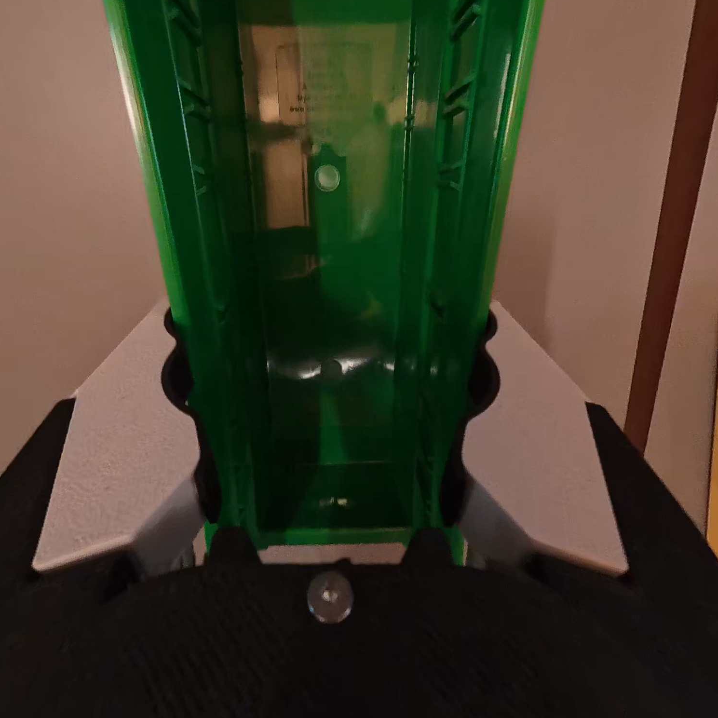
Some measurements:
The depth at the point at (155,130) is 9 centimetres.
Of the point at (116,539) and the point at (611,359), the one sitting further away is the point at (611,359).
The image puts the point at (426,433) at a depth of 18 centimetres.
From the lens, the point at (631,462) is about 8 centimetres away.
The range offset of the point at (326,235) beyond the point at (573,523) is 12 centimetres.
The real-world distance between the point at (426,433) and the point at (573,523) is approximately 11 centimetres.
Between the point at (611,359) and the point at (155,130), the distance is 27 centimetres.
